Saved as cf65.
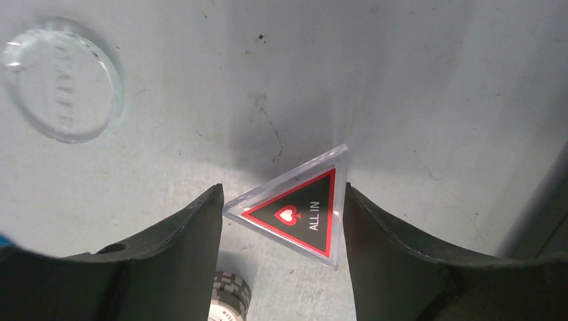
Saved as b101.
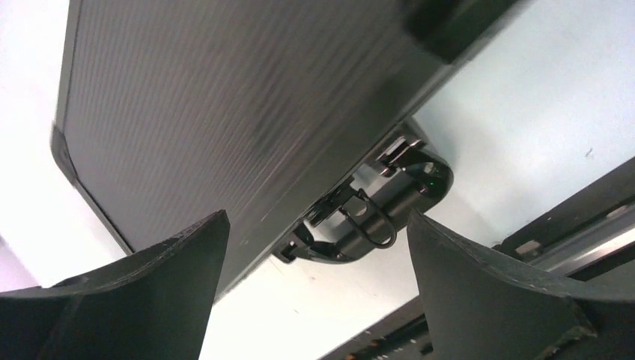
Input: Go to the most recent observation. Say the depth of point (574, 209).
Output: Around 198 millimeters.
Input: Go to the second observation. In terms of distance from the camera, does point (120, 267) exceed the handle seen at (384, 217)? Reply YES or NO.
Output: NO.
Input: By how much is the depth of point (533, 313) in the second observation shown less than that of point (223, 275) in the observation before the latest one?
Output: 128 millimeters.
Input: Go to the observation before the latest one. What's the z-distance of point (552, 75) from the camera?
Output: Around 143 millimeters.
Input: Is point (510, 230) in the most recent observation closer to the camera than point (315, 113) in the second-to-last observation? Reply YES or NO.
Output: NO.
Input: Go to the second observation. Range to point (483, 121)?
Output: Around 204 millimeters.
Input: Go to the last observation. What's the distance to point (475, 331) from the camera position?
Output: Around 84 millimeters.
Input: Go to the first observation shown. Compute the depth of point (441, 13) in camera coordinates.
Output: Around 135 millimeters.
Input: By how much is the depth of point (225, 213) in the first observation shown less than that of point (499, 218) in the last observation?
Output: 56 millimeters.
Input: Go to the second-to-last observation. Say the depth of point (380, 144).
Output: Around 159 millimeters.
